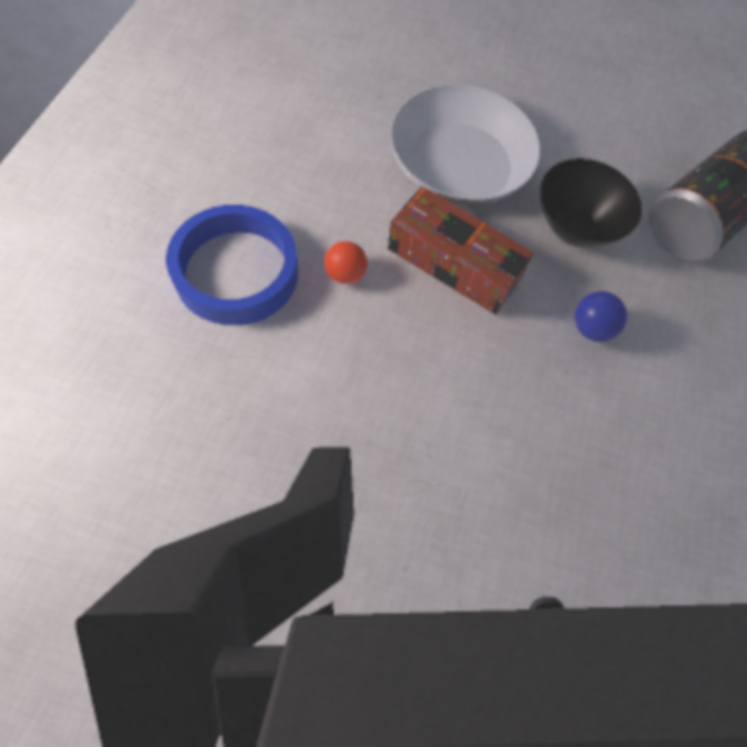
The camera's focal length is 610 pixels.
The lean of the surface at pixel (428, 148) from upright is 90°.
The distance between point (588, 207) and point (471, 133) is 12.8 centimeters.
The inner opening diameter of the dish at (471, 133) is 12.7 centimeters.
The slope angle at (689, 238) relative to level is 90°.
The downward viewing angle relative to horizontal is 66°.
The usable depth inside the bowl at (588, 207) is 3.6 centimeters.
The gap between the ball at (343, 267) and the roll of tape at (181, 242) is 2.1 centimeters.
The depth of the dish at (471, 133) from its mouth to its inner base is 2.6 centimeters.
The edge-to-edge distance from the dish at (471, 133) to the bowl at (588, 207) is 1.3 centimeters.
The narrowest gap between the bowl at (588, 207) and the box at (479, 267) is 3.1 centimeters.
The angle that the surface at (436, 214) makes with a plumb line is 90°.
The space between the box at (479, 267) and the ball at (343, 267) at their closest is 2.5 centimeters.
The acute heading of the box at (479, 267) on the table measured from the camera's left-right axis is 35°.
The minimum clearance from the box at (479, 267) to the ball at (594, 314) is 5.0 centimeters.
